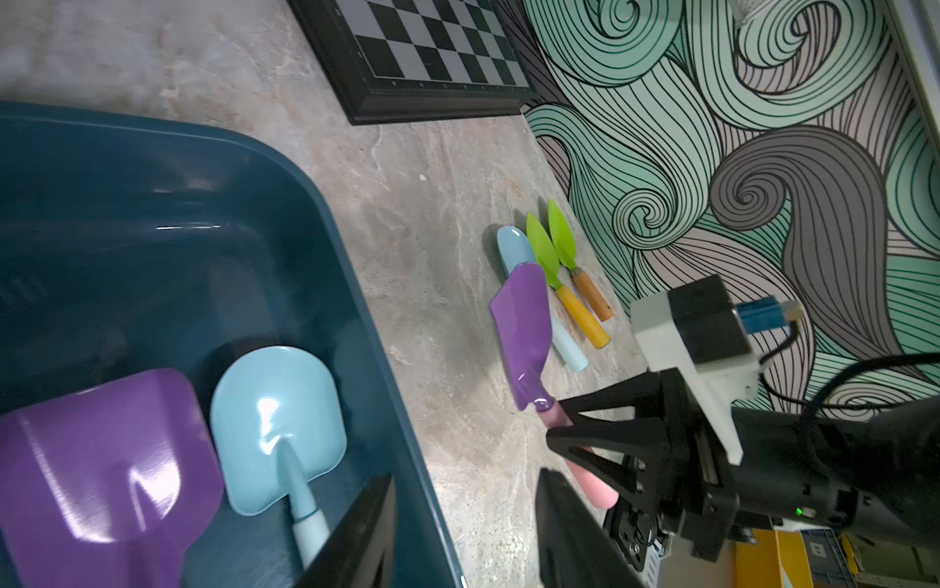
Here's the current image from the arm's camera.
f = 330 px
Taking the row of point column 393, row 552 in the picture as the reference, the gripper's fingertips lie above it.
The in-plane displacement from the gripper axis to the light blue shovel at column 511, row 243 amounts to 6 cm right and 4 cm down.
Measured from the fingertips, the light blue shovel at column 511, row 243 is 34 cm away.
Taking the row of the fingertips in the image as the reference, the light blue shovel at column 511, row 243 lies above it.
